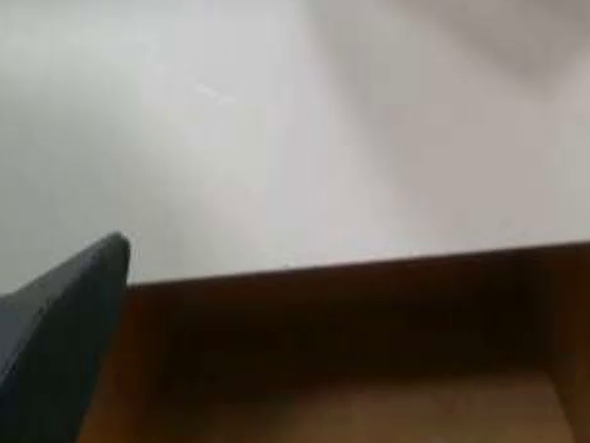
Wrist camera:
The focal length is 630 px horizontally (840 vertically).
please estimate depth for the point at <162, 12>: around 26.6 cm
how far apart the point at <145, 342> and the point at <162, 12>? around 35.7 cm
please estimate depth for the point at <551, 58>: around 26.5 cm
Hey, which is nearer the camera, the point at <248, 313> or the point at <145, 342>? the point at <145, 342>
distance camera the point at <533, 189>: around 28.7 cm
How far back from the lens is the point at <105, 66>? around 27.6 cm
